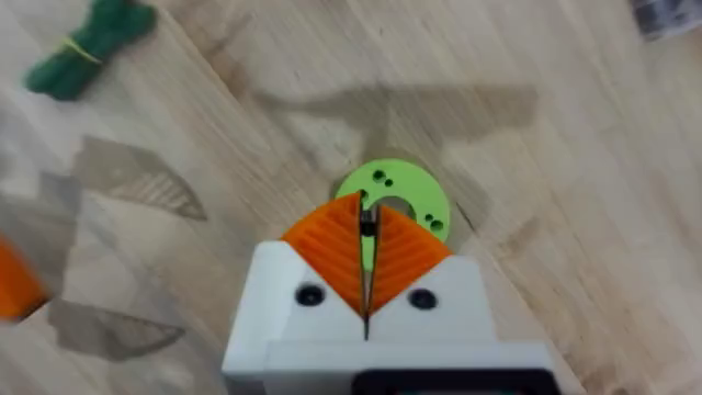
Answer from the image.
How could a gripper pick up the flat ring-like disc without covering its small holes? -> Pinch it by its outer rim.
Range to the spot at pixel 595,296 (centimetres)? Just the number. -> 33
I'd like the distance from the camera to the spot at pixel 672,201. I need it in centimetres. Just the number. -> 32
How do the spot at pixel 129,235 and the point seen at 93,44 compare, which is closer to the camera? -> point seen at 93,44
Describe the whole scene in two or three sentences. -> A white gripper with orange ridged fingers reaches over a pale wooden surface, above a lime green disc with holes in it. A dark green bundle lies at the upper left, with part of an orange object at the left edge and part of a grey and dark item at the top right corner. Shadows fall across the wood.
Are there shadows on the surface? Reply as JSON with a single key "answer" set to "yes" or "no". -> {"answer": "yes"}
